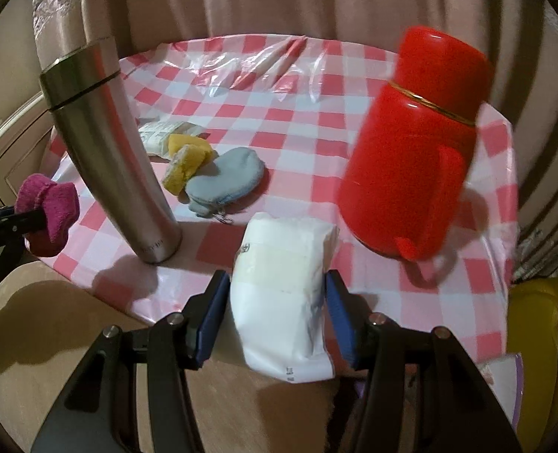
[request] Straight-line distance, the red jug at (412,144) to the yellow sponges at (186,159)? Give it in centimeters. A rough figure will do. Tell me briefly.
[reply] Close to 24 centimeters.
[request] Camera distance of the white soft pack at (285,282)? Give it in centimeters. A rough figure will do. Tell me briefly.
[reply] Depth: 11 centimeters.
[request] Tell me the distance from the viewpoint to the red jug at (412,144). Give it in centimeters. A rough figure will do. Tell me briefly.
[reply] Roughly 15 centimeters from the viewpoint.
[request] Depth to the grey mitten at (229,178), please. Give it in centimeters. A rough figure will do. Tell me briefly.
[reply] Around 28 centimeters.
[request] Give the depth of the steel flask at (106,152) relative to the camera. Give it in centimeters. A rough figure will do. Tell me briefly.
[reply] Around 12 centimeters.
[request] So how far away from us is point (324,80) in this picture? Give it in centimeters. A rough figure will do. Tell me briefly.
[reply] About 45 centimeters.
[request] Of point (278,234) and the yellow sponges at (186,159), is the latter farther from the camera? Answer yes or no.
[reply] Yes
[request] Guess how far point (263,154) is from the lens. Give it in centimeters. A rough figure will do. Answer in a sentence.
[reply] I'd say 35 centimeters.
